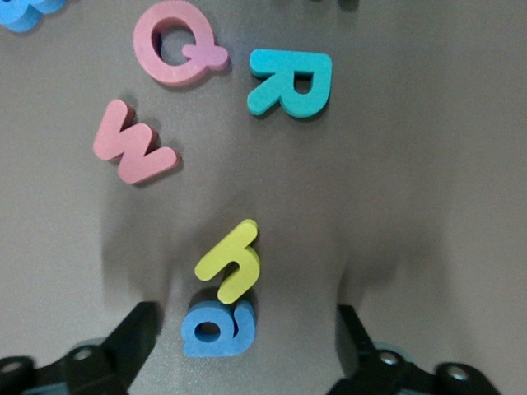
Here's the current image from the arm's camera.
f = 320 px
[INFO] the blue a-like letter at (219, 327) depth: 0.148 meters
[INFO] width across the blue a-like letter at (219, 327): 0.033 meters
